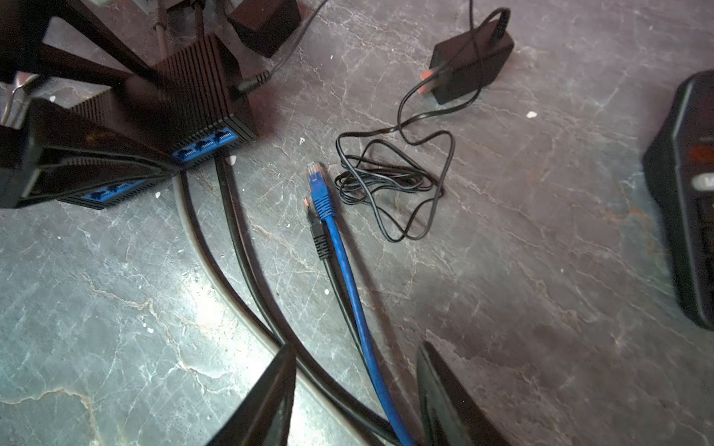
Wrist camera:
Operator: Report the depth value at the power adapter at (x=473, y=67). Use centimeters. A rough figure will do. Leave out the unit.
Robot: 18
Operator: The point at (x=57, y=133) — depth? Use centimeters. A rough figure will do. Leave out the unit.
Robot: 11
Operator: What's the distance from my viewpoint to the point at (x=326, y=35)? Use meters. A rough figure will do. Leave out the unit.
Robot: 0.23
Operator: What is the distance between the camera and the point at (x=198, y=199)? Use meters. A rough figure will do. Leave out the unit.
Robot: 0.20
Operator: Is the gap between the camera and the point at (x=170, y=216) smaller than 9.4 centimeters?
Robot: no
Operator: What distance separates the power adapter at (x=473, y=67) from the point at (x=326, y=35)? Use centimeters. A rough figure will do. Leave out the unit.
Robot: 13
